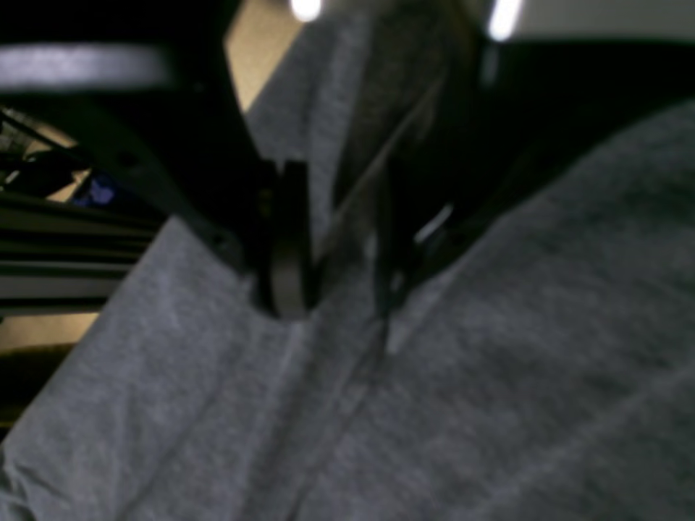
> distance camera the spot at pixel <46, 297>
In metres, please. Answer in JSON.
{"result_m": 0.261}
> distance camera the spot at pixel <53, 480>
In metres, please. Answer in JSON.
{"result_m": 0.195}
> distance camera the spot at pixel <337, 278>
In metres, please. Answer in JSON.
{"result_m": 0.131}
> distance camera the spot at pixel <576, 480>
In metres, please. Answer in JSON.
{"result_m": 0.105}
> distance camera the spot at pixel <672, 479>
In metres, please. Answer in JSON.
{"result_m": 0.096}
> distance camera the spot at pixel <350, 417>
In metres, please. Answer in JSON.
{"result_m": 0.135}
